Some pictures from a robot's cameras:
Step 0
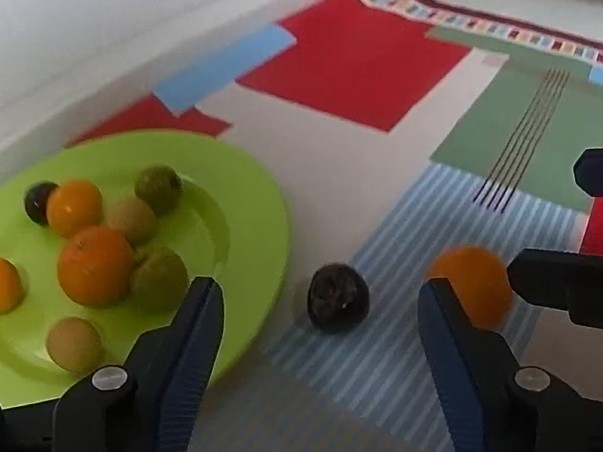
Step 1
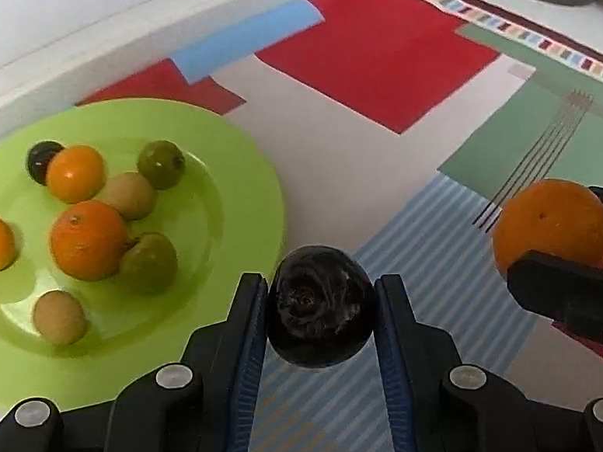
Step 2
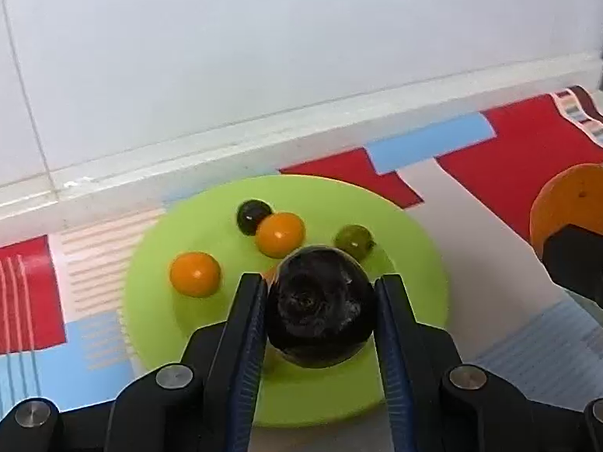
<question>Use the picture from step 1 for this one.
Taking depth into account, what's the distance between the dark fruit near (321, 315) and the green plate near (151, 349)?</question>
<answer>About 0.118 metres</answer>
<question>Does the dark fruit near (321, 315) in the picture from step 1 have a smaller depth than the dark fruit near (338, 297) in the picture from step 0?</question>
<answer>Yes</answer>
